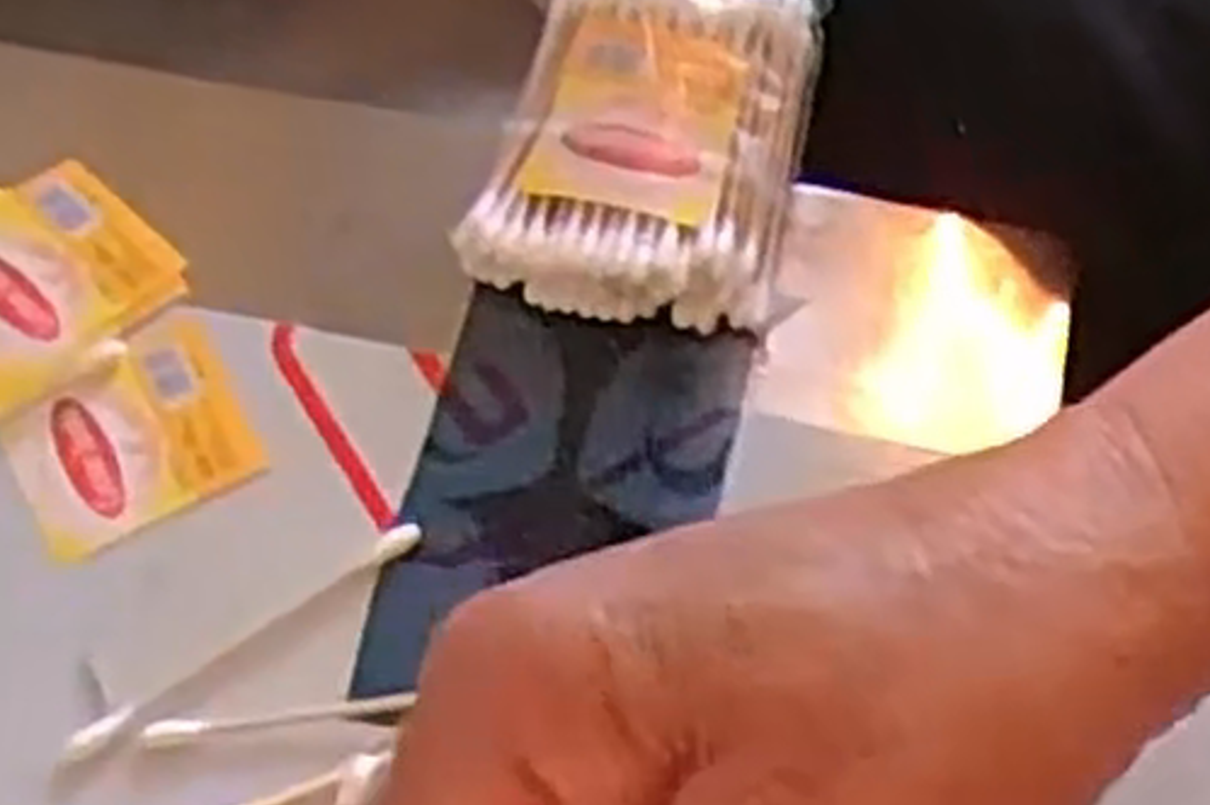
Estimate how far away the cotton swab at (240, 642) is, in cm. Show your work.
Edge pixels: (54, 769), (421, 529)
Physical size: about 8.1 cm
Apparent size = sqrt((421 - 54)^2 + (769 - 529)^2) = 439 px
Focal length: about 1850 px
Distance from the camera = focal length * physical size / apparent size = 1850 * 8.1 / 439 = 34.1 cm
